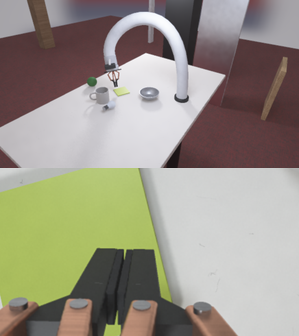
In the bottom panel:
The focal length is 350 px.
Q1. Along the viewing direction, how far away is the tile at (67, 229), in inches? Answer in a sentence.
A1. From where the picture was taken, the tile at (67, 229) is about 6.8 inches away.

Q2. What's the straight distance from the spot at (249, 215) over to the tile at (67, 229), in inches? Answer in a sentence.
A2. A straight line from the spot at (249, 215) to the tile at (67, 229) would be 3.5 inches long.

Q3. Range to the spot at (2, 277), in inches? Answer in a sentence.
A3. Relative to the camera, the spot at (2, 277) sits at a depth of 7.0 inches.

